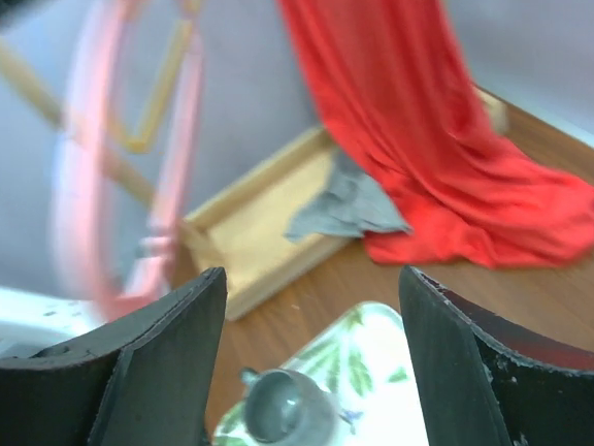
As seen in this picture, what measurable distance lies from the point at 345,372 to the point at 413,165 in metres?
0.31

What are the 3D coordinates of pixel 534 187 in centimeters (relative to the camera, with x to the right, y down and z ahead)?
(32.1, -4.8, 53.0)

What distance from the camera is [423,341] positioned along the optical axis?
0.11 m

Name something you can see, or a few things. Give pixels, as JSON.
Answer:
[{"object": "hanger", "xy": [174, 146]}]

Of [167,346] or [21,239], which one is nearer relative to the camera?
[167,346]

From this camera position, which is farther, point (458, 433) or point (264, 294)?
point (264, 294)

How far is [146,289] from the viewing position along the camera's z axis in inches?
8.59

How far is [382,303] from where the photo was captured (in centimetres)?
58.1

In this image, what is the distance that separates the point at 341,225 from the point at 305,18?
31.6 centimetres

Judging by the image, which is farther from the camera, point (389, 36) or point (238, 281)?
point (238, 281)

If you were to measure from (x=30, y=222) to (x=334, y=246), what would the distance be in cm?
56.0

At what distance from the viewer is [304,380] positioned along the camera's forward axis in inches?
19.10

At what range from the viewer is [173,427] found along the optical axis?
93mm

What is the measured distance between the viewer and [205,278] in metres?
0.13

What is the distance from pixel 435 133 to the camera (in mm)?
508

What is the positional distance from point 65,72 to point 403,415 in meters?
0.69

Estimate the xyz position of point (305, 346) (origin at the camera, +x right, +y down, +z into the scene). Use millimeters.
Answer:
(13, 180, 592)

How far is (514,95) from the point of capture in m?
0.71
